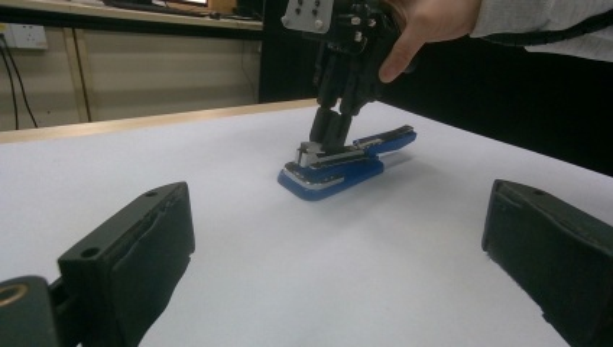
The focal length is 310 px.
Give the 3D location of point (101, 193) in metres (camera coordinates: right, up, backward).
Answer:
(-0.178, -0.017, -0.270)

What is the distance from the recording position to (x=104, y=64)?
4.069 ft

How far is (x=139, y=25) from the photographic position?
3.984ft

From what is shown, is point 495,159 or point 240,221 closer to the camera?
point 240,221

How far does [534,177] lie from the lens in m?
0.447

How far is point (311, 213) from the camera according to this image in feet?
0.946

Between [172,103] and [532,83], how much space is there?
54.99 inches

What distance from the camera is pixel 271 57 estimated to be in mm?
1414

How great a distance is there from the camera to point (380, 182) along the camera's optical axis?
1.186ft

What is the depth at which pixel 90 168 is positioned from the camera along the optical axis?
0.301m

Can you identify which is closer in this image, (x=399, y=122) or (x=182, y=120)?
(x=182, y=120)

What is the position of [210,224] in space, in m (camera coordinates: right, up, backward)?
(-0.078, -0.041, -0.253)

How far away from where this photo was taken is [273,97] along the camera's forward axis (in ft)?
4.831

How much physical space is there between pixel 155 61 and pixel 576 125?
58.34 inches

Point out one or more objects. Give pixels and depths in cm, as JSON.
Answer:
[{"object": "stapler", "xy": [340, 169], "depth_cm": 33.8}]

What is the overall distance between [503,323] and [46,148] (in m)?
0.434

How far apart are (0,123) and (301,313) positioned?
143.8 centimetres

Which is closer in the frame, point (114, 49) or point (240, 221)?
point (240, 221)
